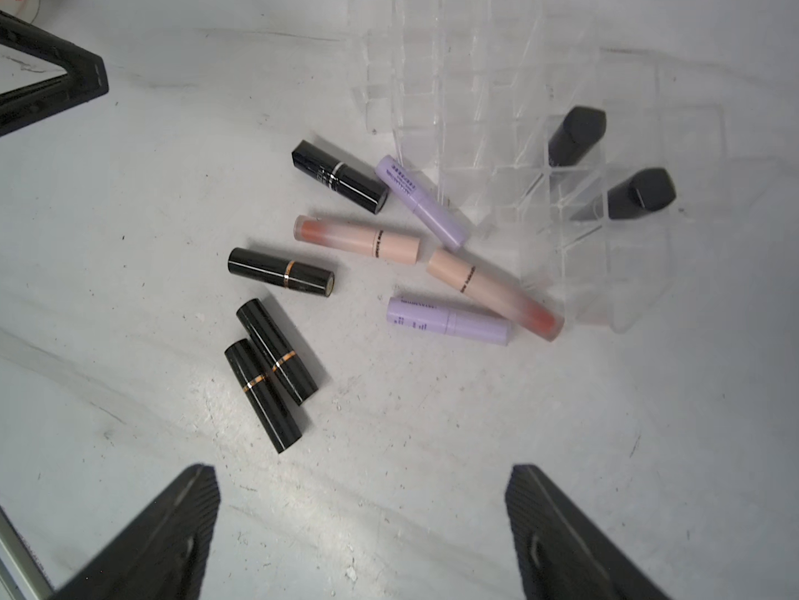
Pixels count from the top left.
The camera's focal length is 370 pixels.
- fingertips to the lilac tube at (451,234) along approach axis: 17.9 centimetres.
- L/R of the lilac tube at (451,234) w.r.t. gripper: Right.
